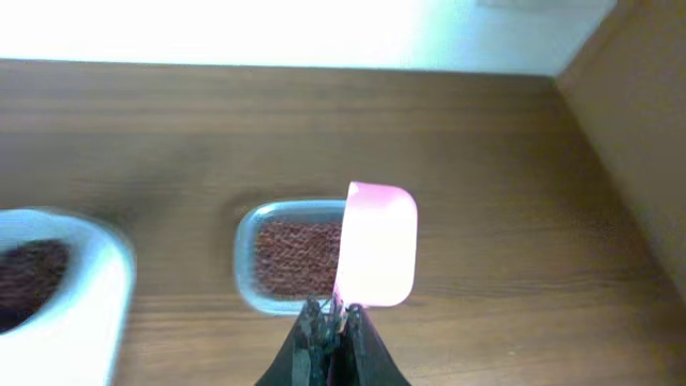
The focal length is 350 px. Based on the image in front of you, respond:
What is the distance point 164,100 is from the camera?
53.2 centimetres

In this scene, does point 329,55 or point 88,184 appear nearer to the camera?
point 88,184

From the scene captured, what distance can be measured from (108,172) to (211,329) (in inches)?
10.07

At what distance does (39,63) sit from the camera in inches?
21.19

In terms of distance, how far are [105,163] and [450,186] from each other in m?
0.483

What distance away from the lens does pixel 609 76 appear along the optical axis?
0.593 m

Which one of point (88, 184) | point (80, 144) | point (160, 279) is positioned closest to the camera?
point (160, 279)

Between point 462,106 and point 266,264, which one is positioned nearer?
point 266,264

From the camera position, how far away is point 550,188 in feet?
1.773

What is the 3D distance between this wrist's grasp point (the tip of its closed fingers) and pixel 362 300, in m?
0.008

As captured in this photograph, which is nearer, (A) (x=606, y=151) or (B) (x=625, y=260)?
(B) (x=625, y=260)

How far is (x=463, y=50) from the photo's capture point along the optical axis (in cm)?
62.2

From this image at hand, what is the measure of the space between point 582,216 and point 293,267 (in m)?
0.443

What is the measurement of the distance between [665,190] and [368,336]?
643 mm

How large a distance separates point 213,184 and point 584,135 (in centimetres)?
62.9

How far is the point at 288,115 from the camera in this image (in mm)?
548

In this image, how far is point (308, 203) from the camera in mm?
385

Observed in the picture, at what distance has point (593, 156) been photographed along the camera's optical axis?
589mm

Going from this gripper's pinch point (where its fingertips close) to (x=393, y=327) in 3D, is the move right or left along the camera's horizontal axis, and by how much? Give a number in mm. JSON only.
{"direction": "right", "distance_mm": 63}

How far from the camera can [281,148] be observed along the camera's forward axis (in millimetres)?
513

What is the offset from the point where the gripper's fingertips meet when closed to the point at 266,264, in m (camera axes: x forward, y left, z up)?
(0.274, 0.078, -0.041)

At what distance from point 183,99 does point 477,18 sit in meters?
0.491

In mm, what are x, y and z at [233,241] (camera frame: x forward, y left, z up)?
(430, 132, -61)

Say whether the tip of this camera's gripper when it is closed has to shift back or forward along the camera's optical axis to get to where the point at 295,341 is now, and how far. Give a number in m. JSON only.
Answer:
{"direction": "back", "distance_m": 0.025}

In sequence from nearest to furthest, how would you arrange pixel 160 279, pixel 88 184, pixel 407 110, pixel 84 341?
pixel 84 341 < pixel 160 279 < pixel 88 184 < pixel 407 110

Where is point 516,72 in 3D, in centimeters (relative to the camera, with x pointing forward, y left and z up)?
(67.9, -34.6, 23.6)

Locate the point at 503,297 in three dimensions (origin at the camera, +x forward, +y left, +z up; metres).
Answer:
(0.438, -0.207, -0.133)
